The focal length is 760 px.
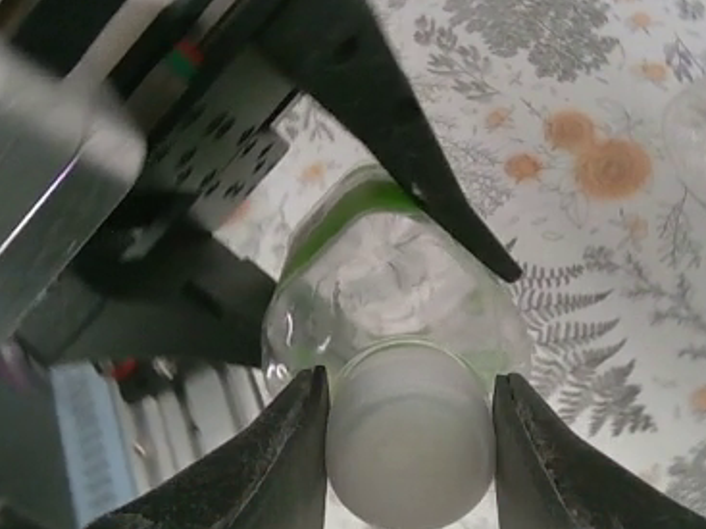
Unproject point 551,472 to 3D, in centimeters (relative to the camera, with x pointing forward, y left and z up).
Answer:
(9.0, -2.4, -2.6)

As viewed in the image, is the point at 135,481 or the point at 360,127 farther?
the point at 135,481

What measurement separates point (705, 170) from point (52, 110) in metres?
0.413

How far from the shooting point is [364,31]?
0.153 metres

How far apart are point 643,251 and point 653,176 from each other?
51mm

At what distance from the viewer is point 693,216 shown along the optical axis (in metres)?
0.418

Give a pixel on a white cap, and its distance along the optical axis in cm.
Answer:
[406, 443], 13.3 cm

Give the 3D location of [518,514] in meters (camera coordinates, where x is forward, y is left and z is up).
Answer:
(0.104, -0.023, -0.035)

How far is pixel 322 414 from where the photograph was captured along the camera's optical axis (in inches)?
5.07

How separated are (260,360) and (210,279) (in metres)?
0.026

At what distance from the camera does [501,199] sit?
1.547 ft

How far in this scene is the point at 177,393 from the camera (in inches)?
19.33

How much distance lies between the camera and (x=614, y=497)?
0.081 m

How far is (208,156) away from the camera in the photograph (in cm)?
18.4

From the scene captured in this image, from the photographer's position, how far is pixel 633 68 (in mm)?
483

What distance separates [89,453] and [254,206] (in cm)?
19.5

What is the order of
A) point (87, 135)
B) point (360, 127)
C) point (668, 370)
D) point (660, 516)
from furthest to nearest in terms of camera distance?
point (668, 370), point (360, 127), point (87, 135), point (660, 516)

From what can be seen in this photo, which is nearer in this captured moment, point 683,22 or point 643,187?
point 643,187
